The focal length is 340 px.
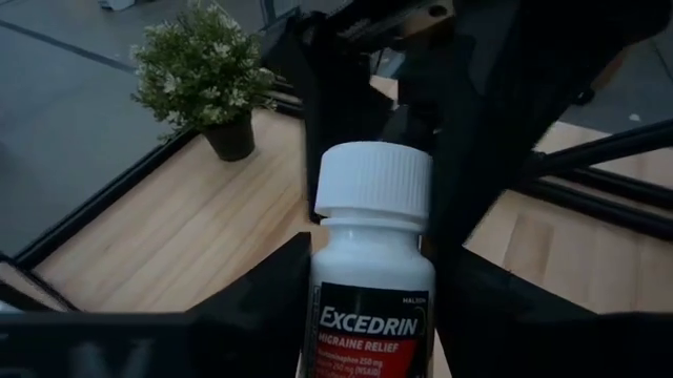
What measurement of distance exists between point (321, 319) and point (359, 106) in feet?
0.336

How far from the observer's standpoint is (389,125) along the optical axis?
0.165m

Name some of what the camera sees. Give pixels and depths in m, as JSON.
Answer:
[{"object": "white Excedrin bottle", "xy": [370, 275], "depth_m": 0.081}]

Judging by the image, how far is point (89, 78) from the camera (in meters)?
2.609

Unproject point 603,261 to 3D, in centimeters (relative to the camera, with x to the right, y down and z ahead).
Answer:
(32.0, 8.4, 40.7)

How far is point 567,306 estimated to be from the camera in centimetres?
6.3

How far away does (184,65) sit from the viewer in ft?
1.366

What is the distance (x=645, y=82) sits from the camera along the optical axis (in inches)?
82.67

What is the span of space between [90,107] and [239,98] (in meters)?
2.542

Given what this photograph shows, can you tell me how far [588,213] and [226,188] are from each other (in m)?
0.513

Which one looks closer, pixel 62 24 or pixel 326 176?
pixel 326 176

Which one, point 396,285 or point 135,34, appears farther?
point 135,34

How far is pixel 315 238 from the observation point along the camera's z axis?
17.84 inches

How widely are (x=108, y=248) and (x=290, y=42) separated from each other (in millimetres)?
455

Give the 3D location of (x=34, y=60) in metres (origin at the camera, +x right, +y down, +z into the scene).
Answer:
(-2.576, -1.118, 2.856)

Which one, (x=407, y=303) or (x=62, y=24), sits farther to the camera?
(x=62, y=24)

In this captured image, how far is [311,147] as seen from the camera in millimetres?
140

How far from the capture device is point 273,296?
0.066m
